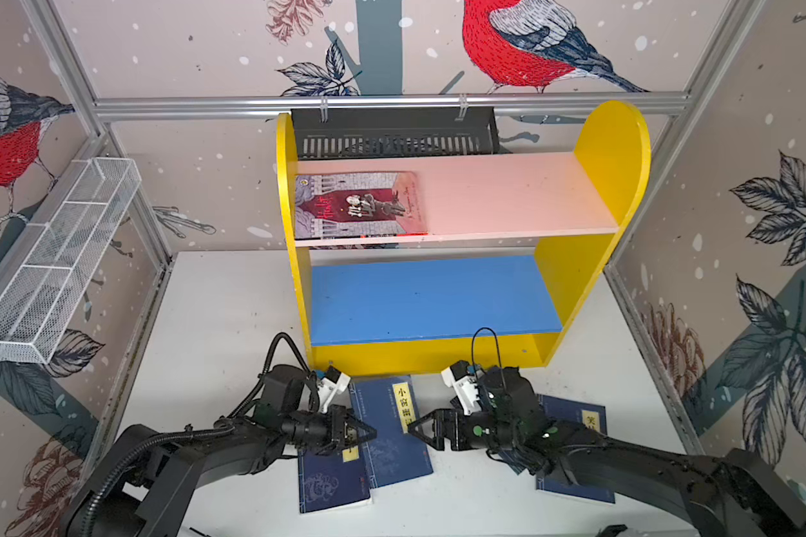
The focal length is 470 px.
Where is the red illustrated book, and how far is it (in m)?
(329, 205), 0.719 m
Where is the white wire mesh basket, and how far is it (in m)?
(80, 221), 0.857 m
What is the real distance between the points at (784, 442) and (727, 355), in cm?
17.0
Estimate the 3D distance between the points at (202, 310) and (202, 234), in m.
0.223
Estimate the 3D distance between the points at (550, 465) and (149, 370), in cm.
82.0
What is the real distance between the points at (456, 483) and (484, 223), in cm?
47.5
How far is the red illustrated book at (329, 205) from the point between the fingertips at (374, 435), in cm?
41.2
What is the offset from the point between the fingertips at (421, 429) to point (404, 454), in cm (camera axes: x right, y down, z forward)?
-3.0, 4.5, 0.1
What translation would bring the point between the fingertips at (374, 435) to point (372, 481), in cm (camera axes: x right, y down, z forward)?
-0.3, 6.4, -4.3
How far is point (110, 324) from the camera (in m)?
1.126
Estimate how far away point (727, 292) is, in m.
0.831
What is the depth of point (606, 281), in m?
1.177
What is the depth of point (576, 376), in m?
1.000
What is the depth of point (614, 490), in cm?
56.7
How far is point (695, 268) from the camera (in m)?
0.935
